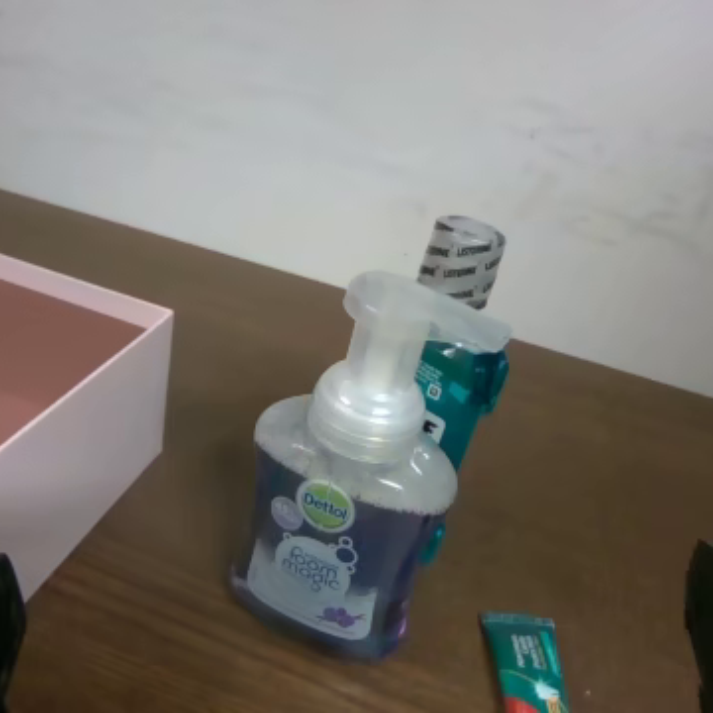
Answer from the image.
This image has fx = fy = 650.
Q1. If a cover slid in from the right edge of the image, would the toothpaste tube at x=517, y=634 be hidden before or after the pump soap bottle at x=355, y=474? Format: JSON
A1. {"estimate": "before"}

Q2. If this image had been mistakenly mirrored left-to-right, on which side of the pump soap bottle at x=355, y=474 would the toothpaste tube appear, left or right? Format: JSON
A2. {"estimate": "left"}

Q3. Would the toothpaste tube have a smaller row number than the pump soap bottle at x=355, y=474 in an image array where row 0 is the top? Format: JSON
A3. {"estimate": "no"}

